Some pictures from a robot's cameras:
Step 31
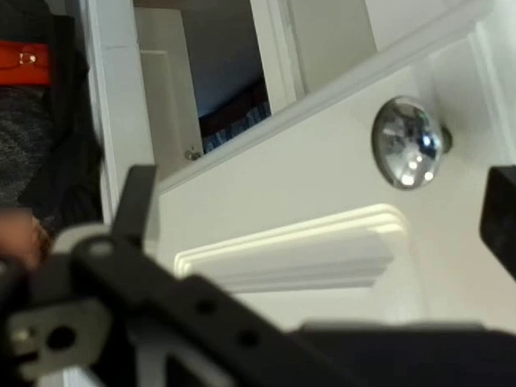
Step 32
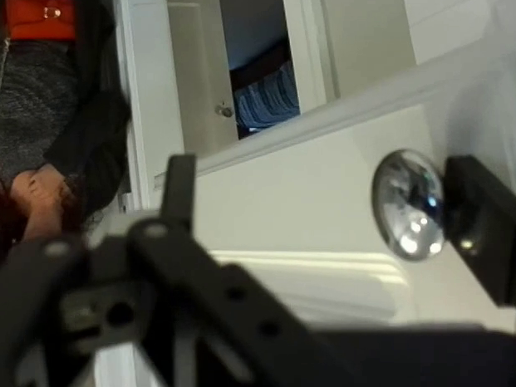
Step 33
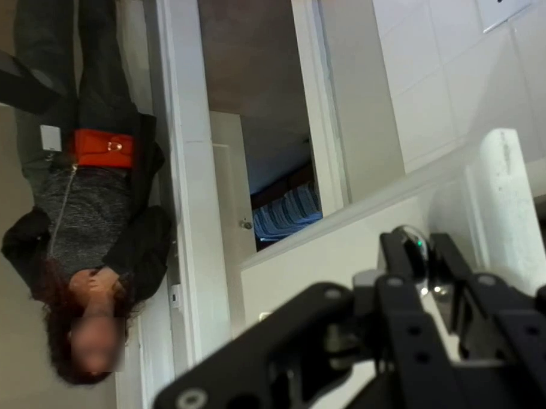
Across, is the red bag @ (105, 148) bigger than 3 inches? Yes.
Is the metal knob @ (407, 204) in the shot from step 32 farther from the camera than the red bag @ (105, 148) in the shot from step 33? No.
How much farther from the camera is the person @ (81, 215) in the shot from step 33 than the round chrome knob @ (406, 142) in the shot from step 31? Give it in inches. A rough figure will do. 51 inches.
